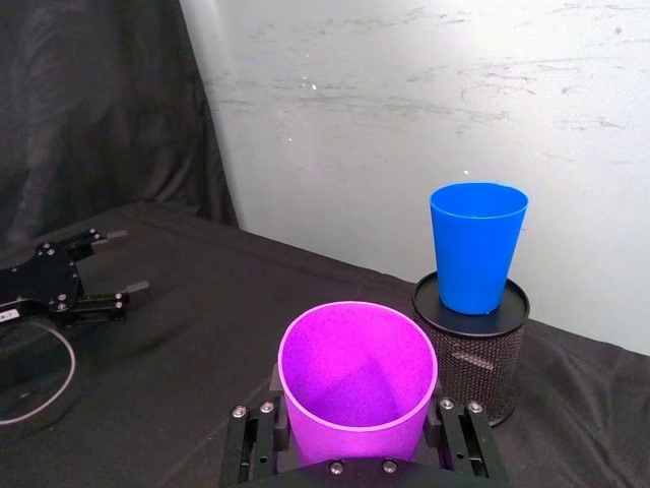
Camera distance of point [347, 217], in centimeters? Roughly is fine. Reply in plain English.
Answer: Point [347, 217] has a depth from the camera of 91 cm.
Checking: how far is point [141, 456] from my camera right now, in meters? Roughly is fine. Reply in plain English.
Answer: Point [141, 456] appears at a camera distance of 0.32 m.
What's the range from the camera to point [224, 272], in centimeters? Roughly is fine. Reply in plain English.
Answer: The camera is separated from point [224, 272] by 56 cm.
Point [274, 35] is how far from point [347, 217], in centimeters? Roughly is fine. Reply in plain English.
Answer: Going straight from point [347, 217] to point [274, 35] covers 41 cm.
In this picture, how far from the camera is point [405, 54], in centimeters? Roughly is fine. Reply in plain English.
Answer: Relative to the camera, point [405, 54] sits at a depth of 67 cm.
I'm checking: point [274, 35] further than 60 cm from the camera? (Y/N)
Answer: Y
